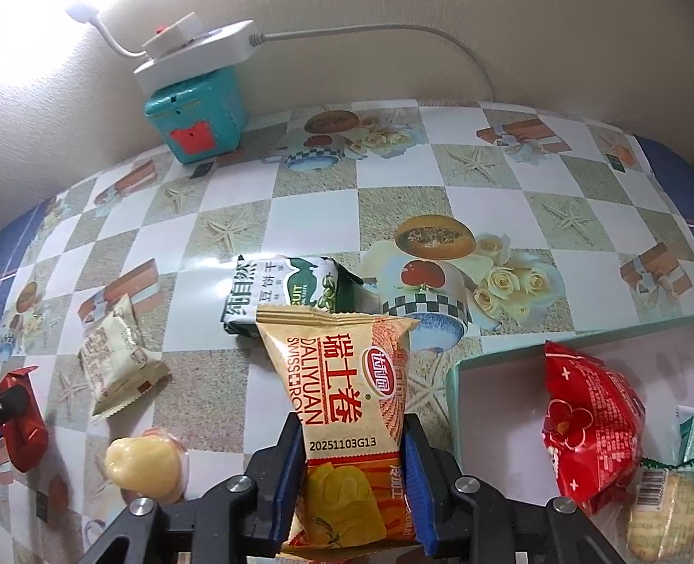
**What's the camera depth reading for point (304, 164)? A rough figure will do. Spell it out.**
Twenty-seven centimetres.

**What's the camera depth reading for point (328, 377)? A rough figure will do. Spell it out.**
Eleven centimetres.

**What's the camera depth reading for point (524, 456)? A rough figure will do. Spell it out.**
Thirteen centimetres.

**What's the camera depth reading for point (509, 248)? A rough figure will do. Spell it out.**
Twenty centimetres.

